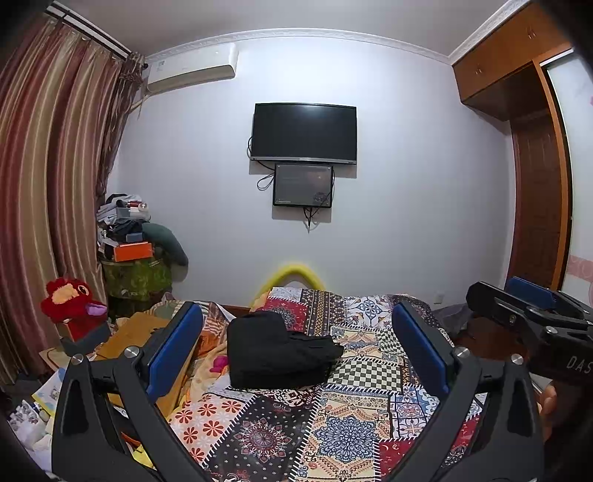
For the surface at <278, 101> and the surface at <151, 379>, which is farther from the camera? Use a full sentence.
In terms of distance to the camera, between the surface at <278, 101> and the surface at <151, 379> the larger belongs to the surface at <278, 101>.
what depth is the surface at <202, 228> at
Use a full sentence.
The camera's distance to the surface at <202, 228> comes out to 1.61 metres.
Find the depth of the surface at <432, 253>. Use a full sentence.
The camera sees the surface at <432, 253> at a depth of 1.61 metres.
